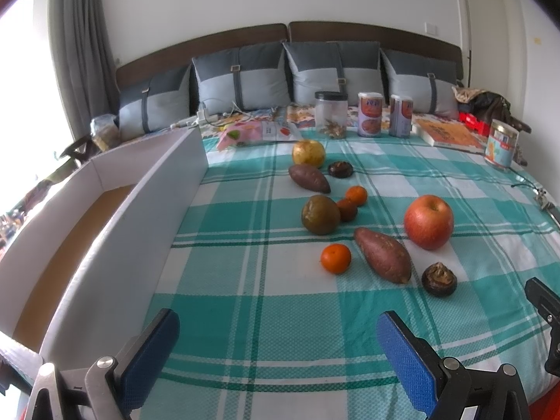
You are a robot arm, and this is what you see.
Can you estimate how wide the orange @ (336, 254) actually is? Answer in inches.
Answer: The orange @ (336, 254): about 1.3in.
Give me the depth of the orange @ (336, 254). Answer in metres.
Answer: Looks like 0.242m.
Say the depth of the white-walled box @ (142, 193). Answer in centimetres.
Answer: I'd say 23.8cm.
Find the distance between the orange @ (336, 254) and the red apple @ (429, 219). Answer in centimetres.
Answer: 12.0cm or so.
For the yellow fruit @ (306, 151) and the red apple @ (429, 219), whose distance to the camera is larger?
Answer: the yellow fruit
